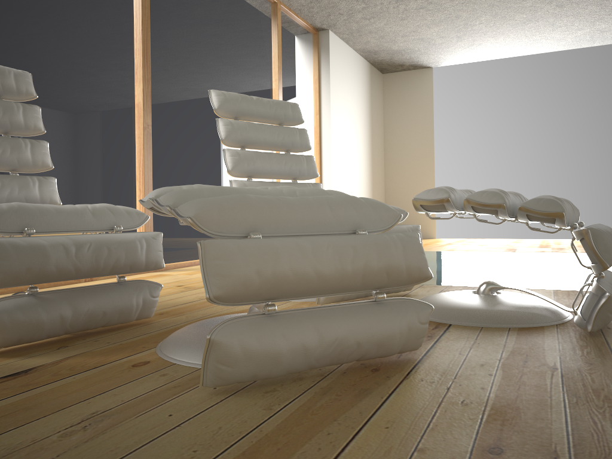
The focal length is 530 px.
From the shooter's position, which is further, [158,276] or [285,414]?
[158,276]

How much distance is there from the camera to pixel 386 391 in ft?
3.38

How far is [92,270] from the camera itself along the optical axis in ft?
4.99

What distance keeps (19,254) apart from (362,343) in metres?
0.89

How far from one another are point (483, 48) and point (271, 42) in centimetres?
313

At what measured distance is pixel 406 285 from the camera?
4.13ft

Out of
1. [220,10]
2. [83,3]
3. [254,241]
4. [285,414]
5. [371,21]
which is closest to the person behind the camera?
[285,414]

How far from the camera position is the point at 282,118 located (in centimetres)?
279

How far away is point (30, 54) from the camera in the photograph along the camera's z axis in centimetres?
268

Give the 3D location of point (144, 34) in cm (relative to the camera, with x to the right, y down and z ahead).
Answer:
(-104, -115, 341)

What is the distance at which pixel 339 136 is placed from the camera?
6.19 metres

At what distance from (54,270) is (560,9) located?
5714mm

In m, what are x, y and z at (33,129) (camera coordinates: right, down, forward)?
(-1.09, -0.34, 2.13)

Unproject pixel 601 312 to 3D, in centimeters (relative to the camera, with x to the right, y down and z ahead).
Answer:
(80, 27, 144)

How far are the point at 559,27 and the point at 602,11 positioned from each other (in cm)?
53

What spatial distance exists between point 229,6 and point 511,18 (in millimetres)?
3188

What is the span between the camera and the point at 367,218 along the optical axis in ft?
4.29

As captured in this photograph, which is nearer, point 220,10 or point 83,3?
point 83,3

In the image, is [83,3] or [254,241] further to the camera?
[83,3]

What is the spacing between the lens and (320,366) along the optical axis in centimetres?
112

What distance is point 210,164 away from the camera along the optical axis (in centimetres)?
409

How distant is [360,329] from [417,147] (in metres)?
6.80

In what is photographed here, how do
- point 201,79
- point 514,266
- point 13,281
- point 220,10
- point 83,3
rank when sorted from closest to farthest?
point 13,281, point 83,3, point 514,266, point 201,79, point 220,10
